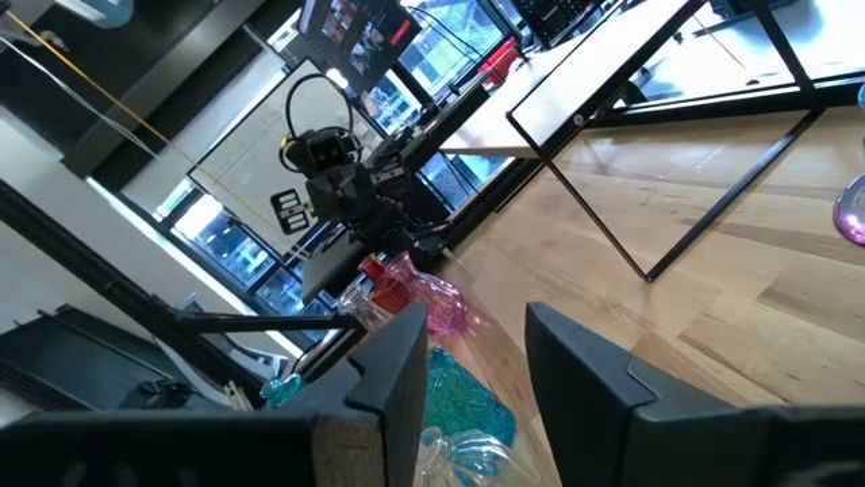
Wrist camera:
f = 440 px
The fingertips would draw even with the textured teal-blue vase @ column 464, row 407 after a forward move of 6.5 inches.
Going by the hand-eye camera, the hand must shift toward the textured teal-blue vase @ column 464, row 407 down.
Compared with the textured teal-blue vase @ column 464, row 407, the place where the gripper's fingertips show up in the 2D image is higher.
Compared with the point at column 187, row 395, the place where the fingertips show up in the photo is higher.
